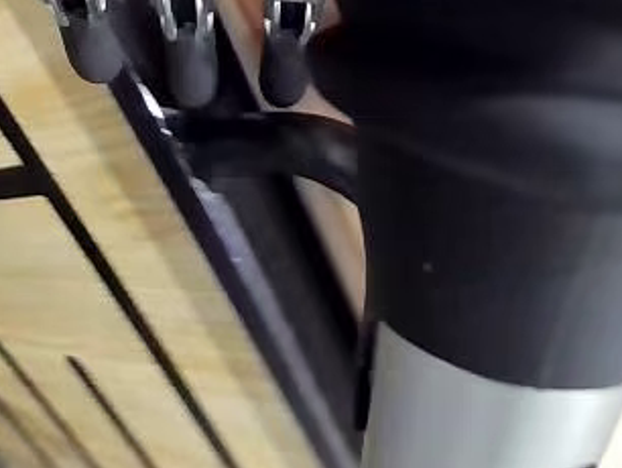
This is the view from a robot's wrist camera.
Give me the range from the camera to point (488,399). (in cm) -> 6.6 cm
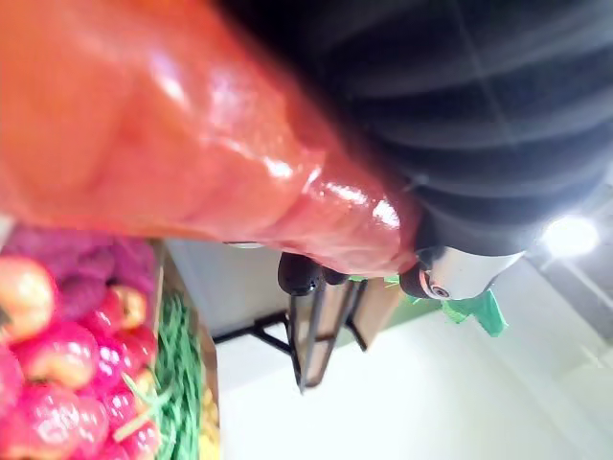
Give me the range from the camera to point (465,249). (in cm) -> 8.4 cm
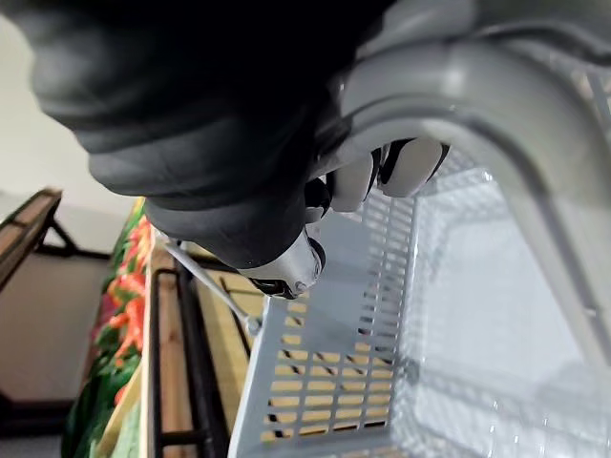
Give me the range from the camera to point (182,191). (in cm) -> 6.4 cm
